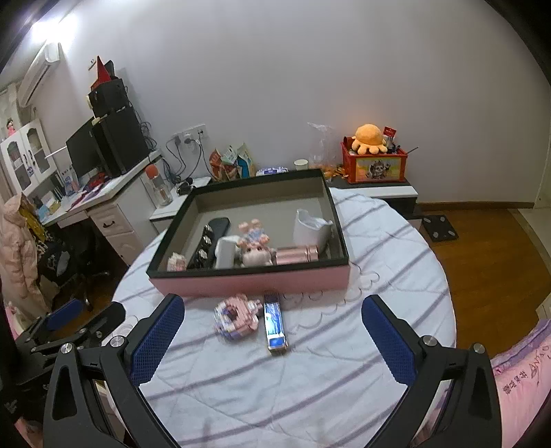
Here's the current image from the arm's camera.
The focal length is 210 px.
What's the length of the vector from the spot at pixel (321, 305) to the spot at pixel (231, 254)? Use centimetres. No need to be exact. Close to 13 centimetres.
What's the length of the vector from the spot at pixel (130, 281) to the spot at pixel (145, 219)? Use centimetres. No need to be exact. Close to 88 centimetres.
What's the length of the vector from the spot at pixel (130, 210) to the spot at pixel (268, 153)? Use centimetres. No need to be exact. Close to 85 centimetres.
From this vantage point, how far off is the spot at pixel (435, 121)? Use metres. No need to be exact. Its depth is about 0.87 metres.
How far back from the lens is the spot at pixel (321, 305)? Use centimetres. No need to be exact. Approximately 25 centimetres.
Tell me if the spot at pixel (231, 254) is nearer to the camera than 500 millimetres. yes
